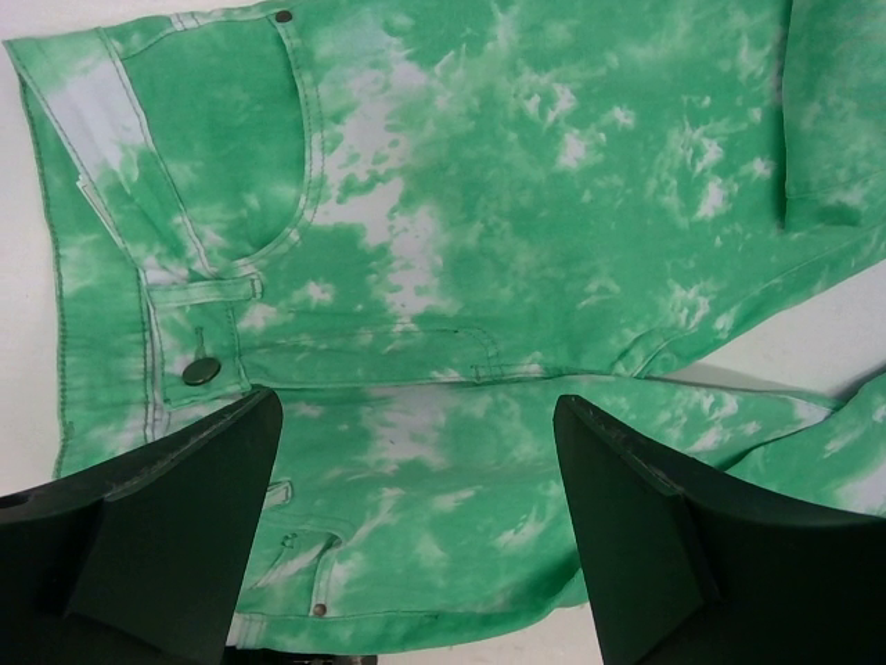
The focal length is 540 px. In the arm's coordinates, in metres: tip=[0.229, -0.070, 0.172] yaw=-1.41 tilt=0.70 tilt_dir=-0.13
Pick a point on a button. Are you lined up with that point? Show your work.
Button: at (202, 370)
Spot straight below the gripper: (364, 315)
Offset right in the image ≈ -0.083 m
Offset up in the image ≈ -0.025 m
Image right, in the arm's axes = (cos(yaw), sin(yaw)) = (cos(-1.41), sin(-1.41)) = (0.160, -0.987)
Image up, in the arm's axes = (-sin(yaw), cos(yaw)) = (0.987, 0.160)
Move = offset right × image right + offset up × image up = -0.083 × (0.160, -0.987) + (-0.025) × (0.987, 0.160) = (-0.038, 0.078) m
Target = tip + move = (0.229, -0.070) + (-0.038, 0.078) = (0.191, 0.008) m
Distance to move = √((-0.038)² + 0.078²) = 0.087 m
Lined up (within 0.02 m)? 0.087 ≥ 0.02, so no
